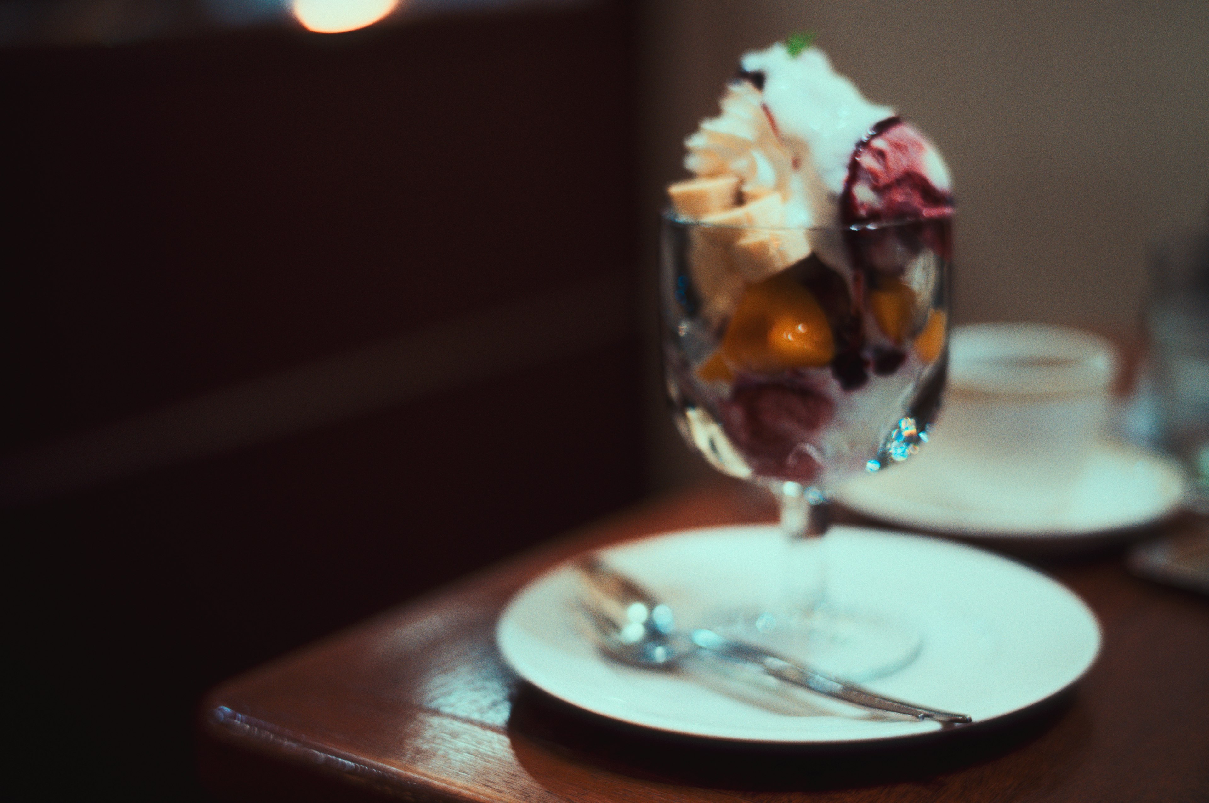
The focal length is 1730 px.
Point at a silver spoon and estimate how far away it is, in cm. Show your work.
Pixel: (666, 646)
Edges: (583, 602), (967, 722)
Apparent size = √((967 − 583)² + (722 − 602)²) = 402 px
Physical size ≈ 12.2 cm
Distance from the camera = focal length × physical size / apparent size = 1730 × 12.2 / 402 = 52.5 cm
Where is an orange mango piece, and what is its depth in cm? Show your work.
Pixel: (778, 329)
Edges: (723, 336), (827, 323)
Apparent size = √((827 − 723)² + (336 − 323)²) = 105 px
Physical size ≈ 3.0 cm
Distance from the camera = focal length × physical size / apparent size = 1730 × 3.0 / 105 = 49.4 cm
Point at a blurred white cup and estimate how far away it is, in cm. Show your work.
Pixel: (1017, 415)
Edges: (956, 504), (1080, 330)
Apparent size = √((1080 − 956)² + (504 − 330)²) = 214 px
Physical size ≈ 7.8 cm
Distance from the camera = focal length × physical size / apparent size = 1730 × 7.8 / 214 = 63.1 cm
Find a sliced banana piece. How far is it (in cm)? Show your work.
Pixel: (768, 253)
Edges: (733, 263), (809, 243)
Apparent size = √((809 − 733)² + (263 − 243)²) = 79 px
Physical size ≈ 2.2 cm
Distance from the camera = focal length × physical size / apparent size = 1730 × 2.2 / 79 = 48.2 cm
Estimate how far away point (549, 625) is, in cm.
54.0
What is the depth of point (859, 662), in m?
0.509
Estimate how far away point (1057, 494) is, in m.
0.631
